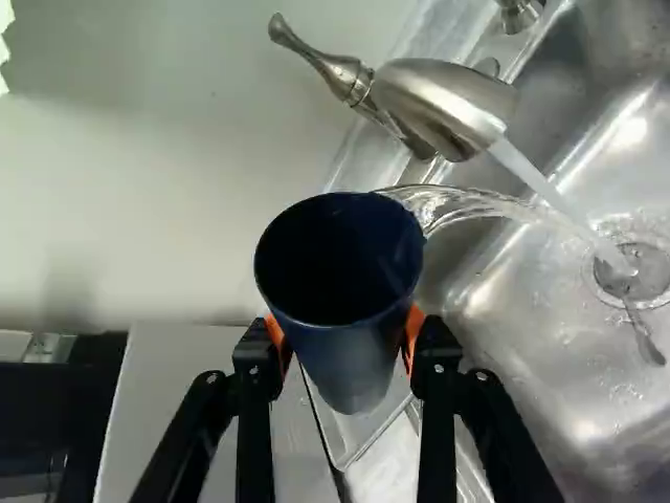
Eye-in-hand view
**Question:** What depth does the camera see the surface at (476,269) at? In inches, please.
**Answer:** ~19.4 in.

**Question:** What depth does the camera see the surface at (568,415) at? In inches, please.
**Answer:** ~14.1 in.

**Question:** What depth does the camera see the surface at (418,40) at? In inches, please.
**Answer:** ~14.6 in.

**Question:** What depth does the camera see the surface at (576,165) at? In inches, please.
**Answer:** ~16.0 in.

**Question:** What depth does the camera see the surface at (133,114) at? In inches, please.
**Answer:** ~12.6 in.

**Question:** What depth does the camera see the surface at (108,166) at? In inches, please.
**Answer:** ~13.4 in.

